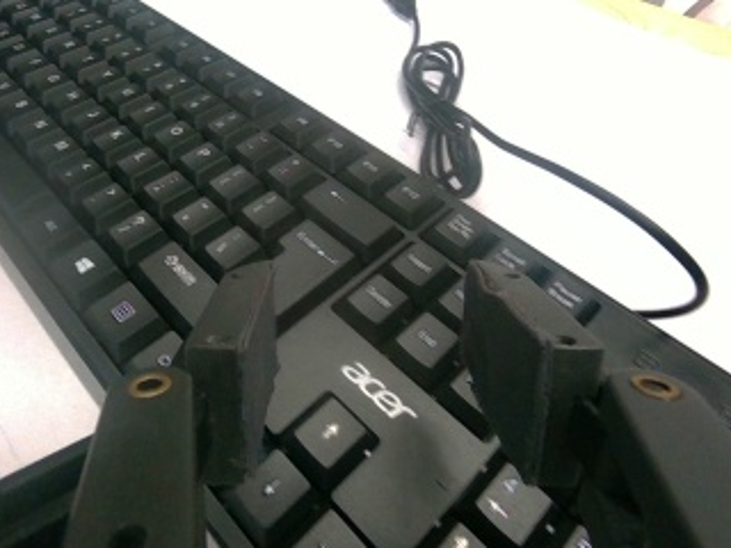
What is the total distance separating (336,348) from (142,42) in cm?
19.6

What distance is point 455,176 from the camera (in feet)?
0.65

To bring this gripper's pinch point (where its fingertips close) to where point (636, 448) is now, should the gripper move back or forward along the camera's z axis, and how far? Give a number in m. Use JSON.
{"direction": "back", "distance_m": 0.052}

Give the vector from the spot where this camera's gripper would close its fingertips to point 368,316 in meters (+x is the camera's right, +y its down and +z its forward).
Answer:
(0.001, 0.006, 0.031)

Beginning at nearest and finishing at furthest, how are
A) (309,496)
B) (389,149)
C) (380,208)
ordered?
1. (309,496)
2. (380,208)
3. (389,149)

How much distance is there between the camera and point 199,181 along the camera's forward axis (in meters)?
0.17

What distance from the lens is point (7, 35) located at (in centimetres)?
23.0

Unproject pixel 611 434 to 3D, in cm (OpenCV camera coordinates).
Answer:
(3.2, 2.1, 6.7)

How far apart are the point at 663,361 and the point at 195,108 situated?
0.19m

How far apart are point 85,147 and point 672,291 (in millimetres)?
229

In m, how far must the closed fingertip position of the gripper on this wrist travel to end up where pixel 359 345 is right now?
0.03

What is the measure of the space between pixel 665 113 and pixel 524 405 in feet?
0.83

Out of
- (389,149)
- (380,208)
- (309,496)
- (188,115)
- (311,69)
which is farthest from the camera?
(311,69)

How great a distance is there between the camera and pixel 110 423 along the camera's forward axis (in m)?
0.06

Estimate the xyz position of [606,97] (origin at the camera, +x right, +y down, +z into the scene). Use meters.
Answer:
(0.127, -0.094, 0.274)

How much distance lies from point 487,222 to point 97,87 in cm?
17.3

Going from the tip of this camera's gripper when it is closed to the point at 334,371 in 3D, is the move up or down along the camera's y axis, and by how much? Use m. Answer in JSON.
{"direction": "down", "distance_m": 0.020}

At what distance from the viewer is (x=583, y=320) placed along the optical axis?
15.1 cm

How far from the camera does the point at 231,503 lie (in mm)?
113

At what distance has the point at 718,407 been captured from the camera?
139 millimetres

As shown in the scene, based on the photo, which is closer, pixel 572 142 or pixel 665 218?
pixel 665 218

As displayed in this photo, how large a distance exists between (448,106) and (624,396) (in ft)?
0.60

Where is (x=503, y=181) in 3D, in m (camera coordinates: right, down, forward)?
(0.059, -0.040, 0.218)

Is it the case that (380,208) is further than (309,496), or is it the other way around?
(380,208)

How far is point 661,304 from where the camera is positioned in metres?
0.18

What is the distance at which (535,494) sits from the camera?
11.8 centimetres

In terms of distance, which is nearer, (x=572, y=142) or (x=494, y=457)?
(x=494, y=457)
